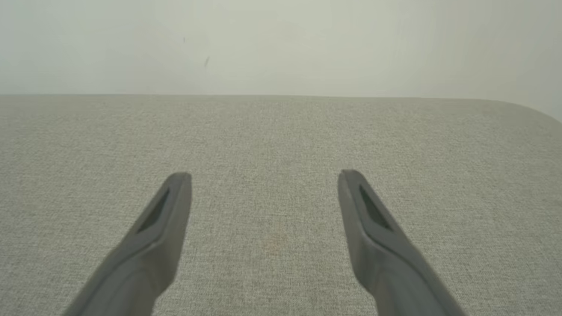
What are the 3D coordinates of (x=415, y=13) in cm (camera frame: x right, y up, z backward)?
(20.6, 22.2, -56.9)

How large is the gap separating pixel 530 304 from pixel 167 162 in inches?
10.67

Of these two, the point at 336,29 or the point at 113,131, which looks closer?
the point at 113,131

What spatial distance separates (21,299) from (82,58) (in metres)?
0.520

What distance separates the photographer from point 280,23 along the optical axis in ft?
1.914

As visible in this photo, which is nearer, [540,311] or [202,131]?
[540,311]

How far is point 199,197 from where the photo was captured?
271 millimetres

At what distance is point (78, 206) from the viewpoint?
261mm

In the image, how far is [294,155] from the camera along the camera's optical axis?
322mm

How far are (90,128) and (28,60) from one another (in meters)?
0.373

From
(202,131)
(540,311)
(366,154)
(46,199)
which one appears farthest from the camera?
(202,131)

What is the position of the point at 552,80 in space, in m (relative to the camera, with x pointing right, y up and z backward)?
(0.450, 0.129, -0.606)

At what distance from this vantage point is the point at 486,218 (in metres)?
0.260

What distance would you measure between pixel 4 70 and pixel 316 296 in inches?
27.35

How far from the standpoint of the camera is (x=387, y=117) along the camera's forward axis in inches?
15.98

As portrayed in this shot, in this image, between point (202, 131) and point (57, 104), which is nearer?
point (202, 131)

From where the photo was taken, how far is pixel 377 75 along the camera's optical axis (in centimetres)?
61.5

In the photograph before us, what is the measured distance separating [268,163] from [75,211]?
149 millimetres

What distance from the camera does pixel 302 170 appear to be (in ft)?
0.989

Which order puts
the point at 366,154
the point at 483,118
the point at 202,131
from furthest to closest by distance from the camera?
the point at 483,118
the point at 202,131
the point at 366,154

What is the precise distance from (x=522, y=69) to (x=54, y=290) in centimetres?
69.2

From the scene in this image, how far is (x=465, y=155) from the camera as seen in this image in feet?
1.097

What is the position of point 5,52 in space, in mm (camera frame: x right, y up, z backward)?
(-466, 179, -615)
